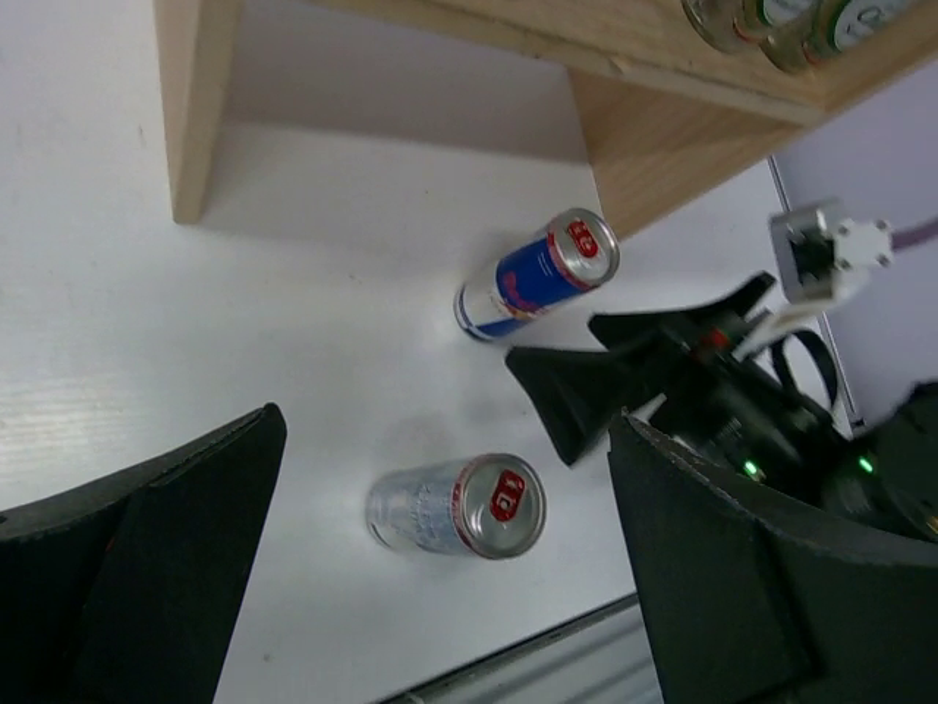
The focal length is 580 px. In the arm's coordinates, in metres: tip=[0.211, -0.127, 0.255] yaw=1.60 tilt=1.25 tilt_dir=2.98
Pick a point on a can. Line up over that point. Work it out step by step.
Can: pixel (479, 505)
Spot straight below the gripper: (260, 491)
Offset right in the image ≈ 0.080 m
Offset up in the image ≈ -0.011 m
Image right, in the arm's axes = (cos(yaw), sin(yaw)) = (cos(1.60), sin(1.60)) = (-0.029, 1.000)
Image up, in the arm's axes = (-sin(yaw), cos(yaw)) = (-1.000, -0.029)
Move = offset right × image right + offset up × image up = 0.080 × (-0.029, 1.000) + (-0.011) × (-1.000, -0.029) = (0.009, 0.080) m
New position = tip + move = (0.211, -0.127) + (0.009, 0.080) = (0.220, -0.047) m
Distance to move = √(0.009² + 0.080²) = 0.081 m
Lined up to begin with (within 0.02 m)? 0.081 ≥ 0.02, so no
